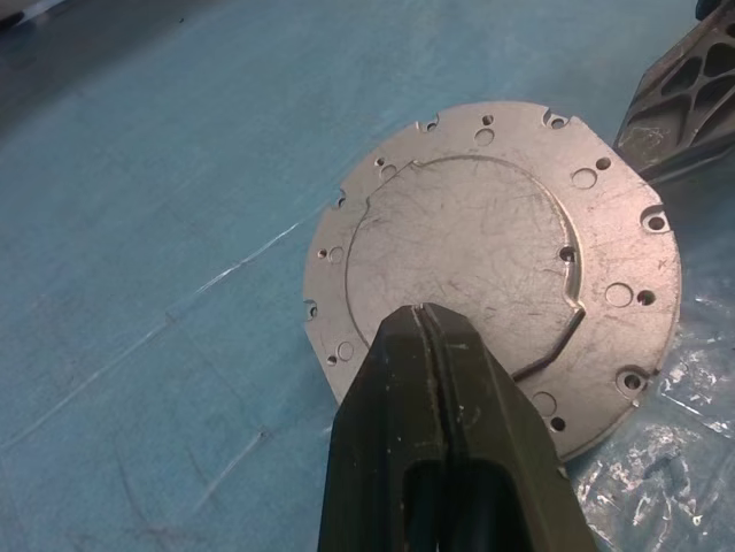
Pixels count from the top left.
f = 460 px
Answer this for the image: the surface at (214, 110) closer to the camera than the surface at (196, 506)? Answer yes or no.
no
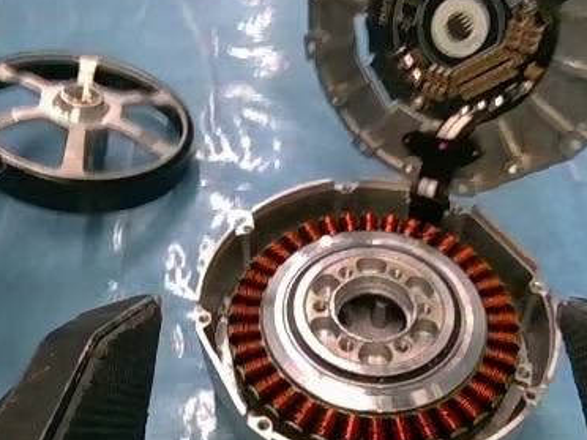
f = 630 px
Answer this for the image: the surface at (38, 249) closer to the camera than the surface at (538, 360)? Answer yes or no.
no
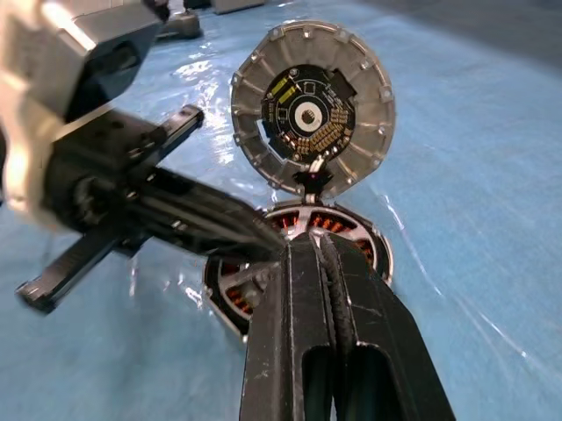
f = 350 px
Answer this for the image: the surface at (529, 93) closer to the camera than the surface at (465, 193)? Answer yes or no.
no
